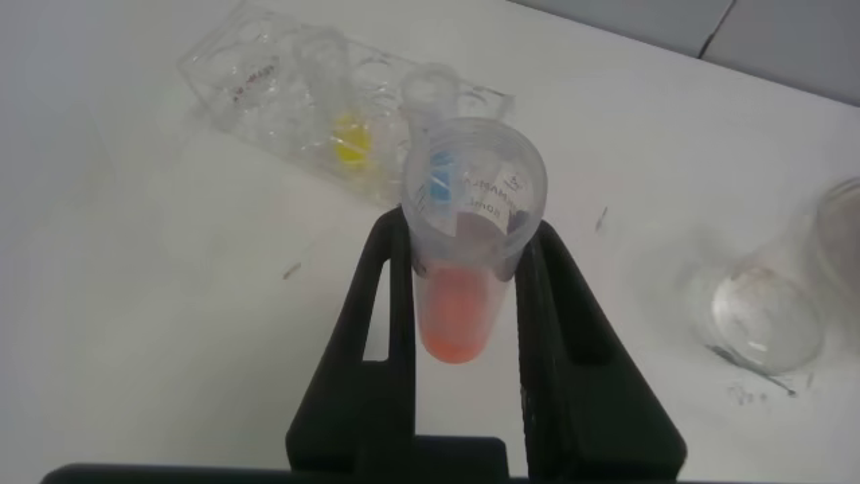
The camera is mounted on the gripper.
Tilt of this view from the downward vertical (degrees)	27
